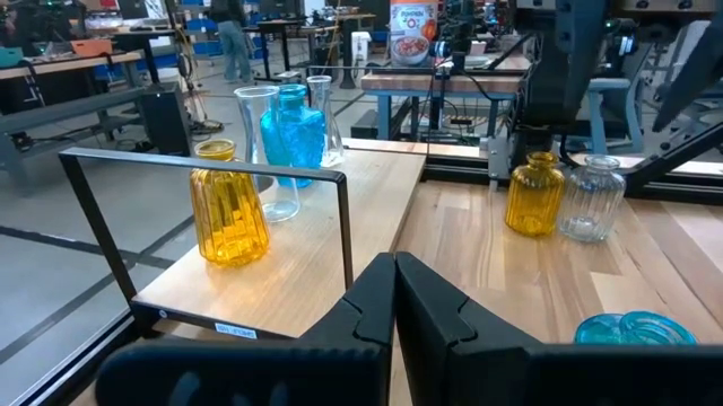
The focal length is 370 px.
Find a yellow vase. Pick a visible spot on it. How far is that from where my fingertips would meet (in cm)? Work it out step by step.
Where the fingertips would meet: pixel (397, 270), depth ≈ 11.0 cm
Yellow vase: pixel (538, 179), depth ≈ 43.6 cm
Ahead = object depth - fingertip depth = 43.6 - 11.0 = 32.6 cm
Right of the fingertips ≈ 19.9 cm
Down from the fingertips ≈ -5.1 cm
Distance = √(ahead² + right² + down²) = √(32.6² + 19.9² + (-5.1)²) = 38.5 cm
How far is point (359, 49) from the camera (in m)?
5.019
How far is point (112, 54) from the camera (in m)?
3.288
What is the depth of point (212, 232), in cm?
33.8
